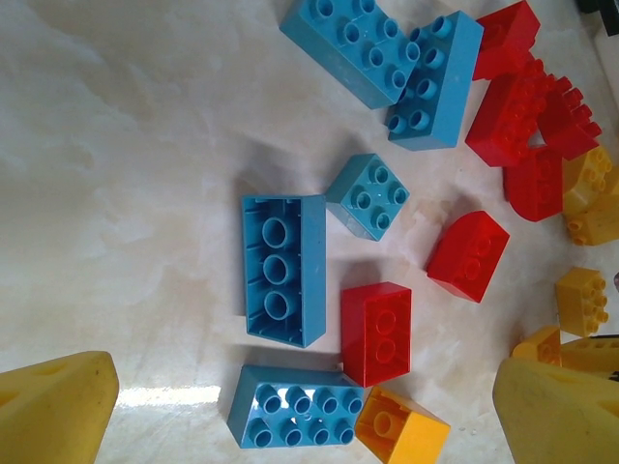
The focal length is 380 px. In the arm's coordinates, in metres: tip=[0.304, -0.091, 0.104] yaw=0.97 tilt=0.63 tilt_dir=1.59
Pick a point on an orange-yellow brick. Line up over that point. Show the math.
Orange-yellow brick: pixel (398, 430)
Going straight down, the gripper lands at: (203, 291)
Gap right in the picture ≈ 0.095 m
Gap up in the picture ≈ -0.083 m
Picture right, in the arm's axes = (cos(yaw), sin(yaw)) = (cos(0.97), sin(0.97)) = (0.565, 0.825)
Picture up, in the arm's axes = (-sin(yaw), cos(yaw)) = (-0.825, 0.565)
Move = gap right · picture right + gap up · picture up = 0.095 · (0.565, 0.825) + (-0.083) · (-0.825, 0.565) = (0.122, 0.031) m
New position = tip + move = (0.304, -0.091) + (0.122, 0.031) = (0.426, -0.060) m
Length of the move = √(0.122² + 0.031²) = 0.126 m
Lined up before moving (within 0.02 m)? 0.126 ≥ 0.02, so no
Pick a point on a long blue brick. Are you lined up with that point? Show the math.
Long blue brick: pixel (284, 234)
Going straight down, the gripper lands at: (203, 291)
Gap right in the picture ≈ 0.030 m
Gap up in the picture ≈ 0.027 m
Picture right, in the arm's axes = (cos(yaw), sin(yaw)) = (cos(0.97), sin(0.97)) = (0.565, 0.825)
Picture up, in the arm's axes = (-sin(yaw), cos(yaw)) = (-0.825, 0.565)
Move = gap right · picture right + gap up · picture up = 0.030 · (0.565, 0.825) + 0.027 · (-0.825, 0.565) = (-0.005, 0.040) m
New position = tip + move = (0.304, -0.091) + (-0.005, 0.040) = (0.299, -0.051) m
Length of the move = √((-0.005)² + 0.040²) = 0.040 m
Lined up (within 0.02 m)? 0.040 ≥ 0.02, so no
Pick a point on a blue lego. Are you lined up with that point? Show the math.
Blue lego: pixel (284, 408)
Going straight down, the gripper lands at: (203, 291)
Gap right in the picture ≈ 0.032 m
Gap up in the picture ≈ -0.056 m
Picture right, in the arm's axes = (cos(yaw), sin(yaw)) = (cos(0.97), sin(0.97)) = (0.565, 0.825)
Picture up, in the arm's axes = (-sin(yaw), cos(yaw)) = (-0.825, 0.565)
Move = gap right · picture right + gap up · picture up = 0.032 · (0.565, 0.825) + (-0.056) · (-0.825, 0.565) = (0.064, -0.005) m
New position = tip + move = (0.304, -0.091) + (0.064, -0.005) = (0.368, -0.096) m
Length of the move = √(0.064² + (-0.005)²) = 0.064 m
Lined up (within 0.02 m)? 0.064 ≥ 0.02, so no
